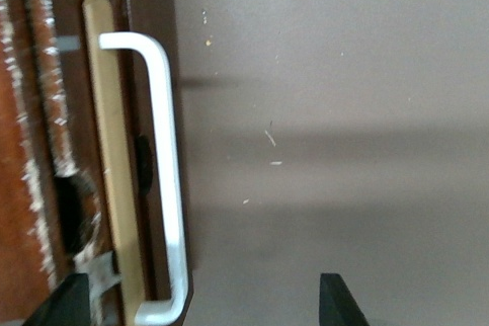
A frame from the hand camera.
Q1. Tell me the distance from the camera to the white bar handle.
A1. The z-distance from the camera to the white bar handle is 22 cm.

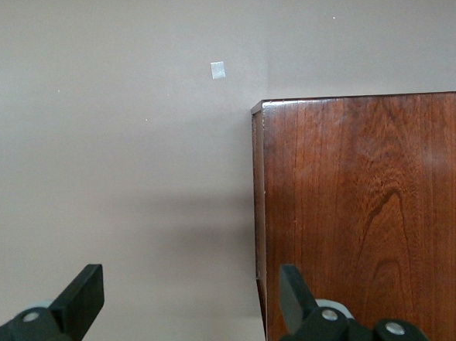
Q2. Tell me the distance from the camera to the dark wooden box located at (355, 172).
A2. The z-distance from the camera to the dark wooden box is 36 cm.

